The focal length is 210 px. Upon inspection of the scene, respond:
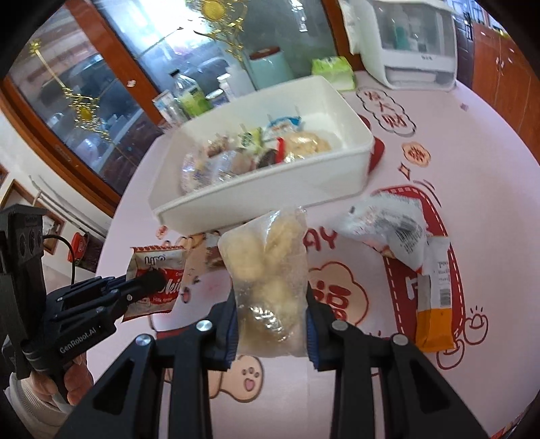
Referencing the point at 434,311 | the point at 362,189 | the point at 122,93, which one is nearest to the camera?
the point at 434,311

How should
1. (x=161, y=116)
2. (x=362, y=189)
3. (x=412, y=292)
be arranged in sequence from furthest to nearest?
(x=161, y=116)
(x=362, y=189)
(x=412, y=292)

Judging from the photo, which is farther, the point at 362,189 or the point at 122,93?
the point at 122,93

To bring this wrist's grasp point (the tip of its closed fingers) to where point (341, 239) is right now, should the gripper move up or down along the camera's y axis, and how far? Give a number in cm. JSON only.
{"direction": "up", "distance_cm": 2.8}

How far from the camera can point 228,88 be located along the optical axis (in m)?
0.482

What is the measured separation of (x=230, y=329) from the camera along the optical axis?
0.077m

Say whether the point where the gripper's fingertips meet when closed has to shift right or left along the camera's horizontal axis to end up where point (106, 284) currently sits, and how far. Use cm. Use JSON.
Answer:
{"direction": "left", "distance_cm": 15.3}

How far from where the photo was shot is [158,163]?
0.527 metres

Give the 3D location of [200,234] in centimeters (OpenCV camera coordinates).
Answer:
(-11.4, 0.3, 32.0)

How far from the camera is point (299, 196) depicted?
0.251m

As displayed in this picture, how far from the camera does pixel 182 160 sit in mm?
368

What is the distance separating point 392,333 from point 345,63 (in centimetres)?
55.8

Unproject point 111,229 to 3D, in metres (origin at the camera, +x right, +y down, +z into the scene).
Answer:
(-0.458, -0.008, 0.463)

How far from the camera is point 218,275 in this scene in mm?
271

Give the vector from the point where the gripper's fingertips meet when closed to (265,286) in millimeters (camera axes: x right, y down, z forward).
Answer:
(-4, -10, -30)

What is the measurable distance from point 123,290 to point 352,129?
0.316 m

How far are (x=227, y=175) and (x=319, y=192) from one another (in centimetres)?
13.7

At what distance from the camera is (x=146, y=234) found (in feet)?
1.238

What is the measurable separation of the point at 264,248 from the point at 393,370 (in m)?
0.086

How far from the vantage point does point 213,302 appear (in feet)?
0.836

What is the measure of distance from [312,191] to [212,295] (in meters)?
0.186

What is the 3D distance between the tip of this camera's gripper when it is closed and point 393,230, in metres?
0.120

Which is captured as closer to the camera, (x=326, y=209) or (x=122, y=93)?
(x=326, y=209)

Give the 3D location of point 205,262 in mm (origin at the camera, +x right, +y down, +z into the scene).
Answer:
(-96, 44, 289)

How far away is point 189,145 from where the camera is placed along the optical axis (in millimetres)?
395

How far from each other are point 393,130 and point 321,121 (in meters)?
0.142

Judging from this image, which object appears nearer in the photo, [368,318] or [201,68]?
[368,318]
